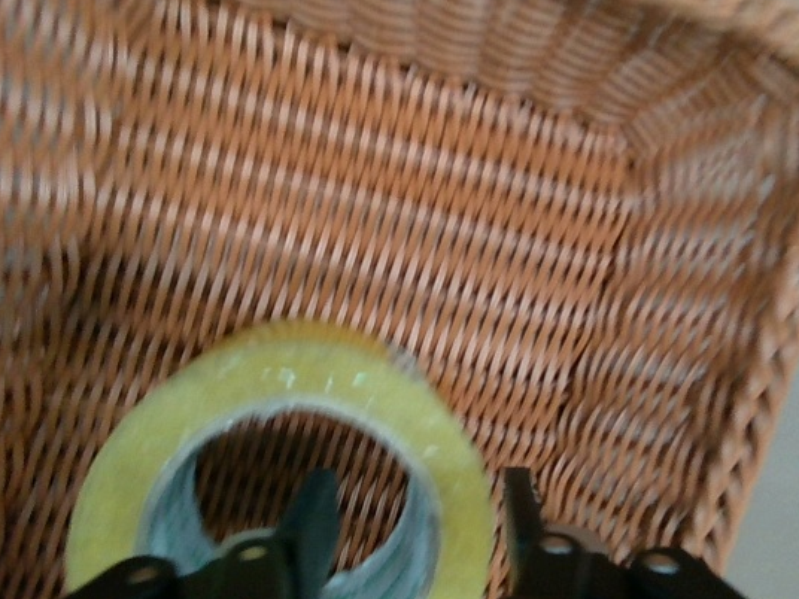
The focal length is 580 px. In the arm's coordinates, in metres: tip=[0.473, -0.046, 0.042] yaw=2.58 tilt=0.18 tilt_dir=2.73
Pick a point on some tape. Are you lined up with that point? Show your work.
Tape: pixel (415, 592)
Where the gripper would land: (418, 498)
Error right in the image: about -0.003 m
Error up in the image: about -0.024 m
Image right, in the arm's axes = (cos(yaw), sin(yaw)) = (cos(2.58), sin(2.58)) = (-0.846, 0.533)
Image up, in the arm's axes = (-sin(yaw), cos(yaw)) = (-0.533, -0.846)
Move = error right * image right + error up * image up = -0.003 * (-0.846, 0.533) + (-0.024) * (-0.533, -0.846) = (0.015, 0.019) m
Target = tip + move = (0.473, -0.046) + (0.015, 0.019) = (0.488, -0.027) m
Distance to move = sqrt(0.015^2 + 0.019^2) = 0.024 m
Lined up (within 0.02 m)? 0.024 >= 0.02, so no
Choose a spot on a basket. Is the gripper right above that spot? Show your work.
Basket: pixel (553, 160)
Where the gripper would land: (418, 498)
Error right in the image: about 0.052 m
Error up in the image: about 0.099 m
Image right, in the arm's axes = (cos(yaw), sin(yaw)) = (cos(2.58), sin(2.58)) = (-0.846, 0.533)
Image up, in the arm's axes = (-sin(yaw), cos(yaw)) = (-0.533, -0.846)
Move = error right * image right + error up * image up = 0.052 * (-0.846, 0.533) + 0.099 * (-0.533, -0.846) = (-0.097, -0.056) m
Target = tip + move = (0.473, -0.046) + (-0.097, -0.056) = (0.376, -0.102) m
Distance to move = sqrt((-0.097)^2 + (-0.056)^2) = 0.112 m
Lined up (within 0.02 m)? 0.112 >= 0.02, so no
